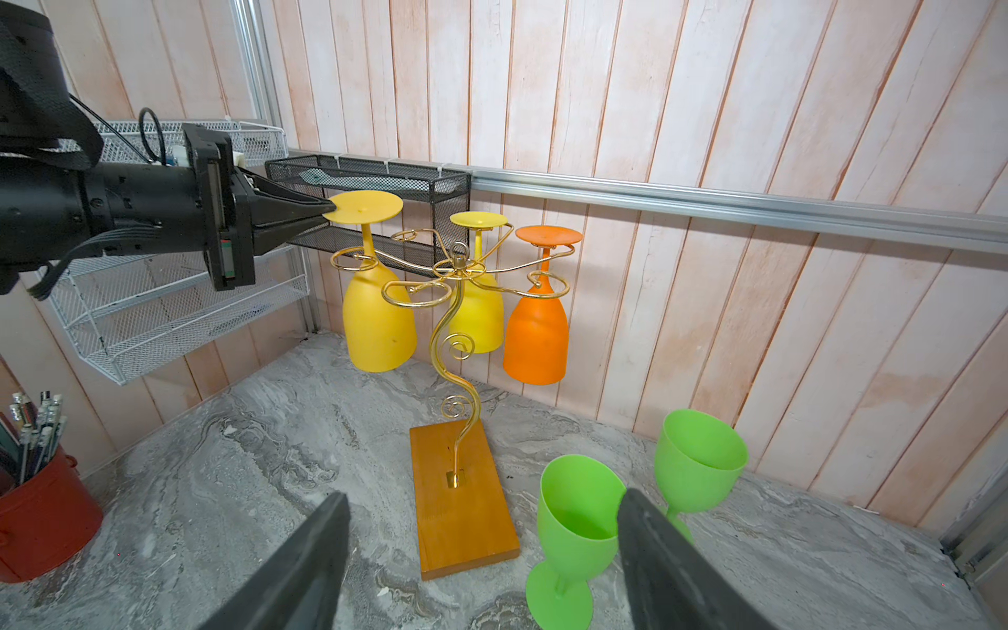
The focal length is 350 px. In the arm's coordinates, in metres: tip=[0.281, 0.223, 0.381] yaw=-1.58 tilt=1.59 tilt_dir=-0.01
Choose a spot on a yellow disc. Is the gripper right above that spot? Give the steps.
Yellow disc: at (362, 206)
Where the gripper would land: below the image
Offset right in the image ≈ -0.116 m
Offset up in the image ≈ 0.272 m
Image right, in the arm's axes = (cos(yaw), sin(yaw)) = (cos(-1.58), sin(-1.58)) = (-0.009, -1.000)
Image up, in the arm's axes = (-sin(yaw), cos(yaw)) = (1.000, -0.009)
Move = offset right * image right + offset up * image up = -0.116 * (-0.009, -1.000) + 0.272 * (1.000, -0.009) = (0.273, 0.114) m
Goal = tip + move = (0.281, 0.223) + (0.273, 0.114) = (0.554, 0.337) m
Distance to move = sqrt(0.273^2 + 0.114^2) = 0.296 m
Lined up (within 0.02 m)? 0.296 >= 0.02, so no
